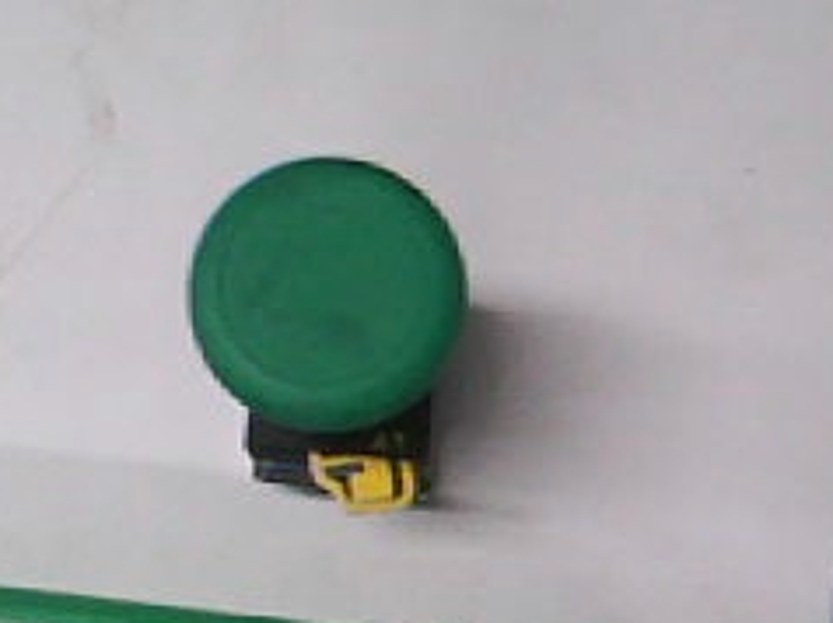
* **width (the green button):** 0.04 meters
